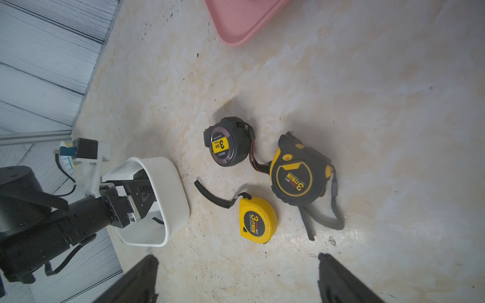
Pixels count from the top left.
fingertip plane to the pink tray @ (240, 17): 202 mm
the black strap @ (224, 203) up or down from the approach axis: down
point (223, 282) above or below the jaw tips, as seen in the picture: below
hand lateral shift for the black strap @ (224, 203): left: 26 mm
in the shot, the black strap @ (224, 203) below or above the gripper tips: above
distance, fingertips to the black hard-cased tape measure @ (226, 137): 147 mm
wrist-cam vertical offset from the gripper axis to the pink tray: up: 143 mm
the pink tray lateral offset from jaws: left: 1 mm
